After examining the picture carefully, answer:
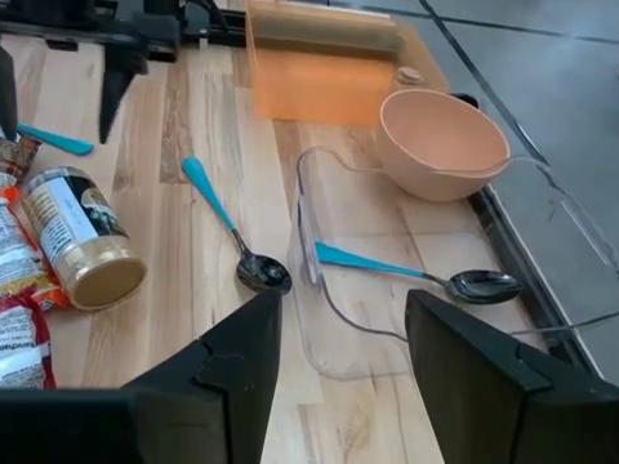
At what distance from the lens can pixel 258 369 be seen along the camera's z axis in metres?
0.077

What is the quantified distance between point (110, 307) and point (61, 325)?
0.119 ft

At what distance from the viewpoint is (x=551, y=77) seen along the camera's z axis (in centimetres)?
276.3

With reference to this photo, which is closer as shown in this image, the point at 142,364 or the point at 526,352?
the point at 526,352

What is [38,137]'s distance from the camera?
0.429 metres

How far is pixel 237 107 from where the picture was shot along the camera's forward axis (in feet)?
1.757

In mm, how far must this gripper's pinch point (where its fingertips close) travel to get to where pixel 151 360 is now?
258

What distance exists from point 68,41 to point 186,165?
160 mm

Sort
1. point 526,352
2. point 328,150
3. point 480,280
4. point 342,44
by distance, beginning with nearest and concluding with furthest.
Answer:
point 526,352 → point 480,280 → point 328,150 → point 342,44

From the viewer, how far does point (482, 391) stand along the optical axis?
0.069m

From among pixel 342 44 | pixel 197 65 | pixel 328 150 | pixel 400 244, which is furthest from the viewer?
pixel 342 44

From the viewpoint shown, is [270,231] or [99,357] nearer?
[99,357]

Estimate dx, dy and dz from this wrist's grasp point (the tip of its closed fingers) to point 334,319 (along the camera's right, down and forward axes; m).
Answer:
(0.013, 0.058, 0.264)

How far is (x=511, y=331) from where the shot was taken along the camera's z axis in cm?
40.3

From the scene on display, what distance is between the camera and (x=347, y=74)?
0.629m

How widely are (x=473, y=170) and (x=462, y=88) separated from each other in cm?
227.9

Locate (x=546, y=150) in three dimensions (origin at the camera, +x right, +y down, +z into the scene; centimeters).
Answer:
(124.7, -43.1, 220.9)

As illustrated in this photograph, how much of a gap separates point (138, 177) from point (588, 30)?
4.240m

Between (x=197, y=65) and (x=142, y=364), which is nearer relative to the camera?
(x=142, y=364)

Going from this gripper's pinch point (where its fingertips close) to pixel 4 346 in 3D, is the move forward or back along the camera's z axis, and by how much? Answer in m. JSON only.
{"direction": "forward", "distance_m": 0.142}

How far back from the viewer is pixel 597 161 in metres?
2.247

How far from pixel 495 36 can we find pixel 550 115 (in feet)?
2.984

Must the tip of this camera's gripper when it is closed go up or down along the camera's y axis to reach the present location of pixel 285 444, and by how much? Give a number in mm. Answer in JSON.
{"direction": "down", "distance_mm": 134}

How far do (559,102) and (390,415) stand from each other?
9.349 feet

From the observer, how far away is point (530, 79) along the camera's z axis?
2.693 metres

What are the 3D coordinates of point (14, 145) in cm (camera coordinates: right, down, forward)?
(-27.6, -8.2, 38.8)

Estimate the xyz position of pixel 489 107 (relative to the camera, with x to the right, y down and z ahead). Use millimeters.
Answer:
(1013, -700, 2362)
